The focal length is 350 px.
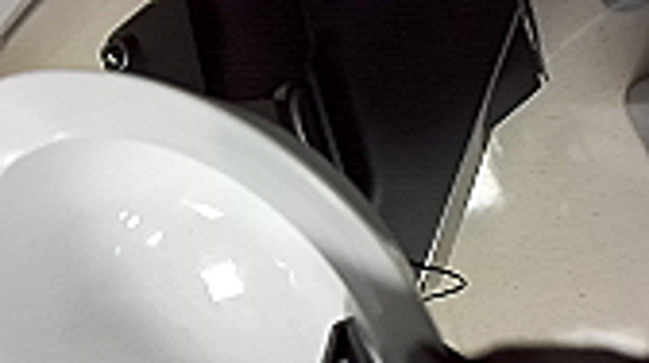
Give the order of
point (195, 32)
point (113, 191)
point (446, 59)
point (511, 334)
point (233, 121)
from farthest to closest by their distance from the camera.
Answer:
point (511, 334)
point (195, 32)
point (446, 59)
point (113, 191)
point (233, 121)

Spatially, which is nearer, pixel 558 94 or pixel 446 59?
pixel 446 59

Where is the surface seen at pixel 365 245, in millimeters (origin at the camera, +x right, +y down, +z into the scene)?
(12, 19, 103)

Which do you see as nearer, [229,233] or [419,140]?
[229,233]

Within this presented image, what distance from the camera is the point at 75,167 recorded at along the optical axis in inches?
5.18

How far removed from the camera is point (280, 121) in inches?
14.77

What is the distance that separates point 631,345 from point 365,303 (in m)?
0.808

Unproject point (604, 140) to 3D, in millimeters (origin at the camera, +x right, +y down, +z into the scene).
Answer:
(476, -69, 591)

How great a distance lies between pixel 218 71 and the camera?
0.553 metres

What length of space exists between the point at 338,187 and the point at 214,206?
60 mm

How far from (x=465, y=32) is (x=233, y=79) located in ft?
1.121

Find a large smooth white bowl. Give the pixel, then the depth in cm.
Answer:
(144, 252), 15.1 cm

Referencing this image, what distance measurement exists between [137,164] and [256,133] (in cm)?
5.8

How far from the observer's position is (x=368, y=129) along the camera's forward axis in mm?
421

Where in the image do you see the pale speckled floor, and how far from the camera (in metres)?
(569, 202), 0.631 metres

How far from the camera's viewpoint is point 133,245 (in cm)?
15.0

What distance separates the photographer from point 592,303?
645mm

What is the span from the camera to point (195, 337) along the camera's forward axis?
15.6cm

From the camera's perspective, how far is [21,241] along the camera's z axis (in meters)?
0.141
